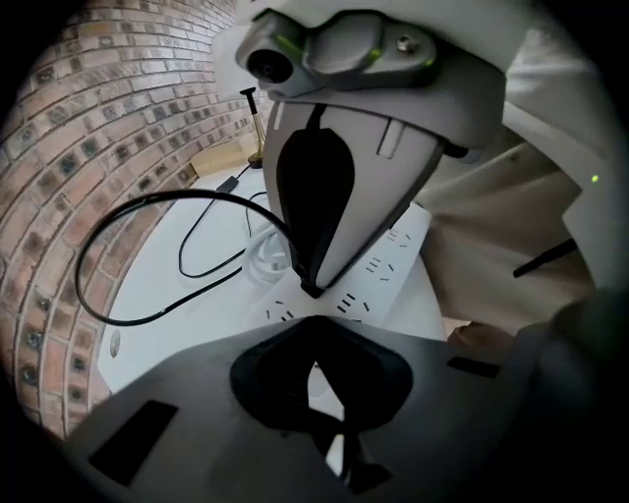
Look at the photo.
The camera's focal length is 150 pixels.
What depth would a depth sensor at the camera report for the surface at (277, 126)?
8.8 cm.
Who's closer to the camera, the white power strip at (378, 276) or the surface at (389, 342)?
The surface at (389, 342).
Pick the farther one: the surface at (383, 208) or the surface at (419, 326).
The surface at (419, 326).
What distance is the surface at (267, 140) from the camera at?
9.8 cm.
